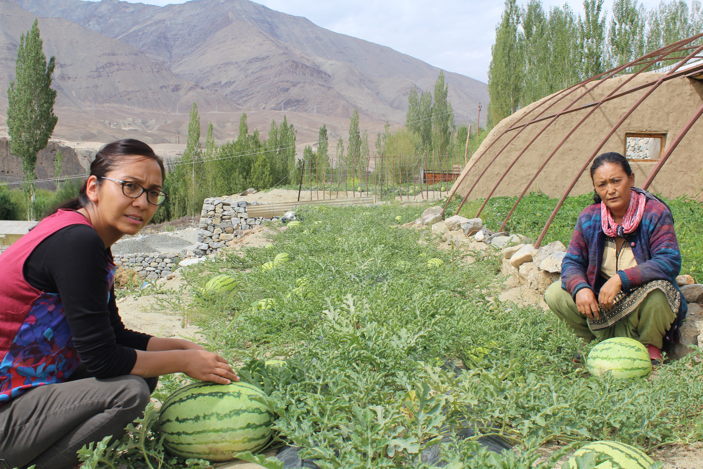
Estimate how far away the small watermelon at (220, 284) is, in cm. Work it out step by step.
Endpoints: (204, 288), (236, 281)
Actual size ≈ 38.6 cm
Size in the image = sqrt((236 - 204)^2 + (288 - 281)^2) = 33 px
Focal length ≈ 410 px
Distance from the camera = focal length * actual size / size in the image = 410 * 38.6 / 33 = 479.6 cm
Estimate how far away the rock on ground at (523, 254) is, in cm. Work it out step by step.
Endpoints: (511, 264), (534, 248)
Actual size ≈ 33.5 cm
Size in the image = sqrt((534 - 511)^2 + (264 - 248)^2) = 28 px
Distance from the camera = focal length * actual size / size in the image = 410 * 33.5 / 28 = 490.5 cm
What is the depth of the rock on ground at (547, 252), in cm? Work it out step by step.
Endpoints: (532, 261), (563, 243)
Actual size ≈ 38.2 cm
Size in the image = sqrt((563 - 532)^2 + (261 - 243)^2) = 36 px
Distance from the camera = focal length * actual size / size in the image = 410 * 38.2 / 36 = 435.1 cm
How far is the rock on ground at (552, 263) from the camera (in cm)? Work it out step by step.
Endpoints: (540, 268), (565, 252)
Actual size ≈ 29.9 cm
Size in the image = sqrt((565 - 540)^2 + (268 - 252)^2) = 30 px
Distance from the camera = focal length * actual size / size in the image = 410 * 29.9 / 30 = 408.6 cm
